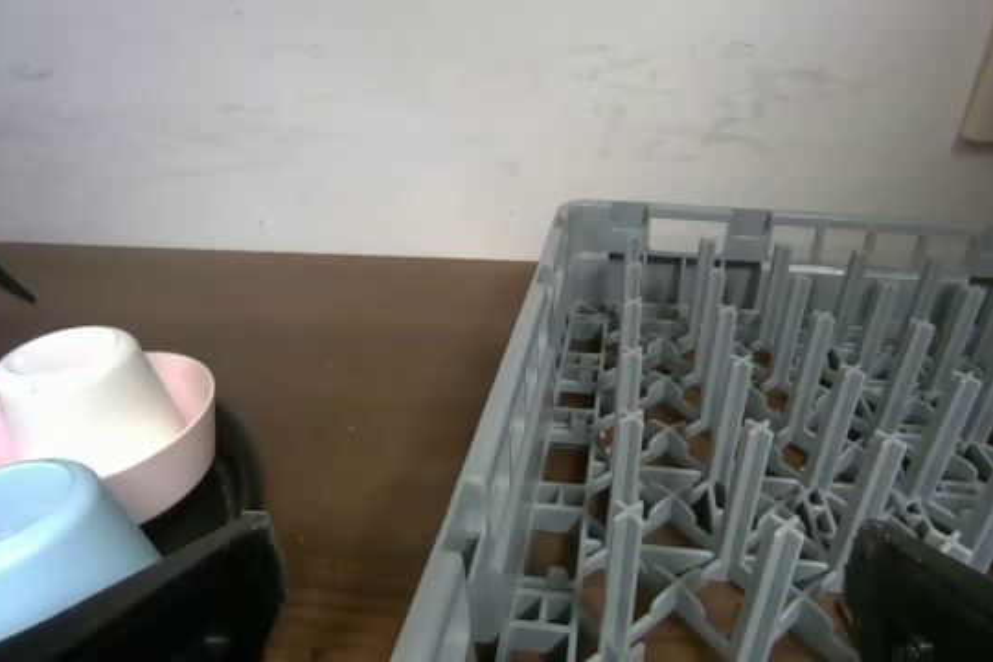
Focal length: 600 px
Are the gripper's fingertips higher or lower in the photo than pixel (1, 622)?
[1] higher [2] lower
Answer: 1
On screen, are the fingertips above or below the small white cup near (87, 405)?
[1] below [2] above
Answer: 1
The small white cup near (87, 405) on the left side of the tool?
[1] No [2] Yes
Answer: 2
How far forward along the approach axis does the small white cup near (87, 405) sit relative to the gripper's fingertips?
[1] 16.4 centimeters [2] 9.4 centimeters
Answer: 1
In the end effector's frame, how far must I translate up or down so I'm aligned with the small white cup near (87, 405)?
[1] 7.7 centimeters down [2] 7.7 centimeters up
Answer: 1
